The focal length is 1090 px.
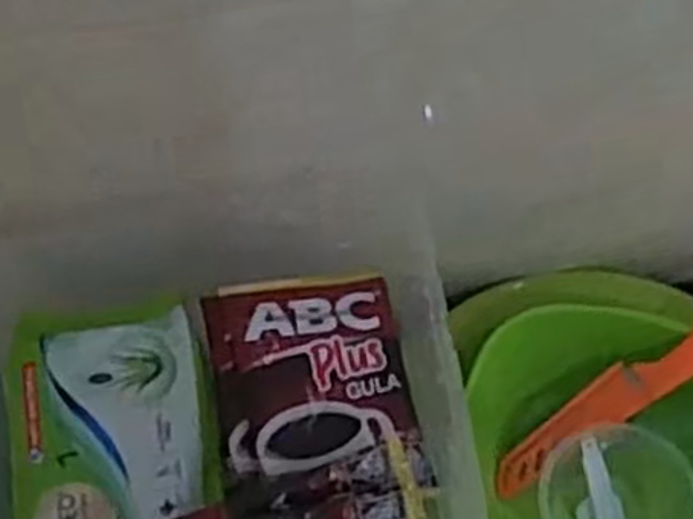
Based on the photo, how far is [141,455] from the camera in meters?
0.43

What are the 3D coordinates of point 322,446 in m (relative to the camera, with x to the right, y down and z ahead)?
(-0.010, 0.075, 0.433)

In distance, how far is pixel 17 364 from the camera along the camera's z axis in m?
0.45

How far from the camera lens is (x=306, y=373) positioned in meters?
0.45

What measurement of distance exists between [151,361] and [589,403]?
227 mm

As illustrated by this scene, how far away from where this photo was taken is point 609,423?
538mm

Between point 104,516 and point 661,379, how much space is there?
282 millimetres

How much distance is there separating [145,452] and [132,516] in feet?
0.09

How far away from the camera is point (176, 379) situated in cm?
44.7

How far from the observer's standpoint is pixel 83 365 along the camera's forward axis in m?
0.45

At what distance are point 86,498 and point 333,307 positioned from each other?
5.11 inches

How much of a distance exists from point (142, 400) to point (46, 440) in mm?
41

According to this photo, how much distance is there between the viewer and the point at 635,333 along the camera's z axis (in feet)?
1.80

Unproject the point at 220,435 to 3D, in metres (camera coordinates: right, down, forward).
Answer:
(-0.052, 0.073, 0.448)

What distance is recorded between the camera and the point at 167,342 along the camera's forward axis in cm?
45.3

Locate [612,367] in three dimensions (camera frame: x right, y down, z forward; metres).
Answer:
(0.134, 0.054, 0.549)

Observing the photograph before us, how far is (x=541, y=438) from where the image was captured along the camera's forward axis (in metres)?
0.56

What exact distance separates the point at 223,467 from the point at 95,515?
0.182 feet

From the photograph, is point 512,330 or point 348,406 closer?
point 348,406

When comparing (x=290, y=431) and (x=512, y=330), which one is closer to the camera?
(x=290, y=431)
